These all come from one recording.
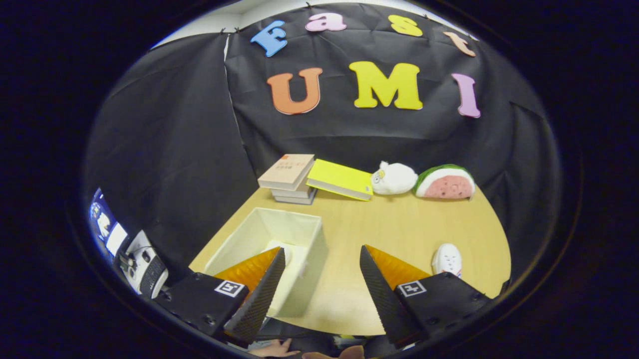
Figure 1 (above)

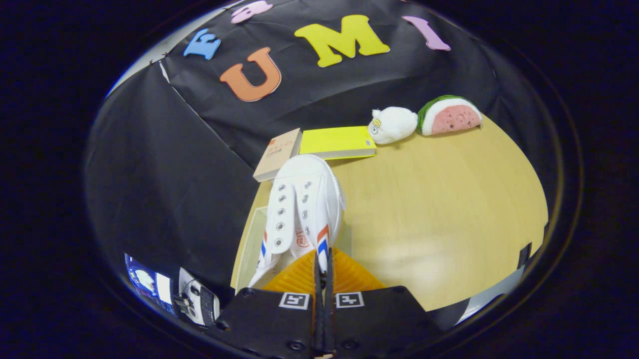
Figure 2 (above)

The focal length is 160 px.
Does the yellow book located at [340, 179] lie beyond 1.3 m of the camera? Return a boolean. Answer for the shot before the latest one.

False

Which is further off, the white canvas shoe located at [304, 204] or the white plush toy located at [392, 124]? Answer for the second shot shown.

It would be the white plush toy.

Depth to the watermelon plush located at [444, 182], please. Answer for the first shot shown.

Maybe 0.508 m.

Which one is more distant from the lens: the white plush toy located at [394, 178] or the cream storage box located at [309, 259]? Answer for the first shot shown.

The more distant is the white plush toy.

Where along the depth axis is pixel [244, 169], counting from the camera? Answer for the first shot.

It's roughly 1.037 m from the lens.

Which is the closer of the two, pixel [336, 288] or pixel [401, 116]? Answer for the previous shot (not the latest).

Closer: pixel [336, 288]

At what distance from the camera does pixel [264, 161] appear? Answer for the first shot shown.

Roughly 1.061 m from the viewpoint.

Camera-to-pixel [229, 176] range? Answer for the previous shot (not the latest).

Somewhere near 0.926 m.

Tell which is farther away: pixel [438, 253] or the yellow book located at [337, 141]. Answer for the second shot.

The yellow book located at [337, 141] is further away.

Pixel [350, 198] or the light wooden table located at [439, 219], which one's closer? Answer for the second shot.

the light wooden table located at [439, 219]

